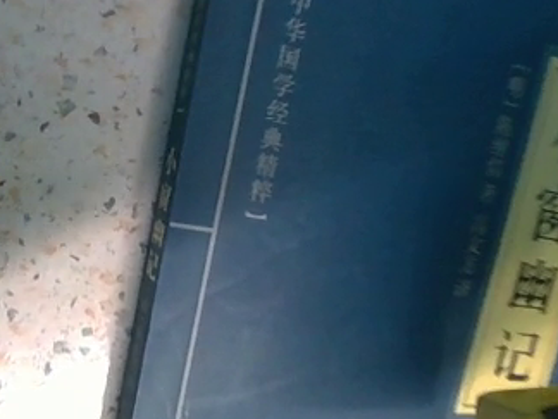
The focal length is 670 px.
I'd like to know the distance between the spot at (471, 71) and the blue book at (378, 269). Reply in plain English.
Roughly 4.9 centimeters in a straight line.
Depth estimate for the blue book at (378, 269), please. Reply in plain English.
The camera is 15.3 centimeters from the blue book at (378, 269).
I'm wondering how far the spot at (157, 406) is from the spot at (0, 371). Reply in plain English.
They're about 3.1 centimeters apart.
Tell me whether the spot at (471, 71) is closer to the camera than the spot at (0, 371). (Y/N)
N
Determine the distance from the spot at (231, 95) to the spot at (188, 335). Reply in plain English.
Looks like 4.8 centimeters.
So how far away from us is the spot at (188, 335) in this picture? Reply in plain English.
About 13.4 centimeters.
